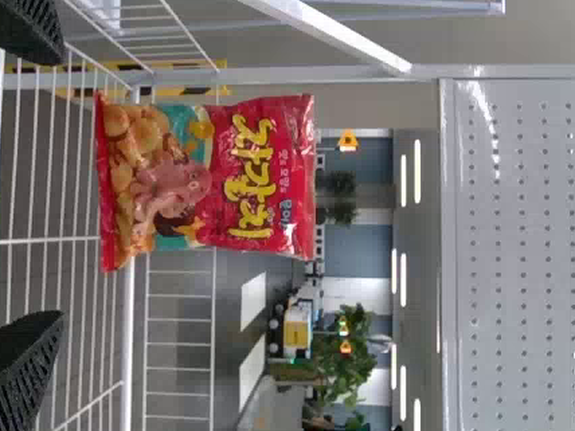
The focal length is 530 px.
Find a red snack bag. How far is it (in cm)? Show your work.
Position in the image: (191, 175)
Endpoints: (100, 182), (313, 182)
Size in the image = 313 - 100 = 213 px
True size ~ 21.7 cm
Distance from the camera = focal length * true size / size in the image = 530 * 21.7 / 213 = 54.0 cm
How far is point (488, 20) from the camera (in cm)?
154.0
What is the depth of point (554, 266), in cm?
54.1
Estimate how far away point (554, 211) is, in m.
0.55
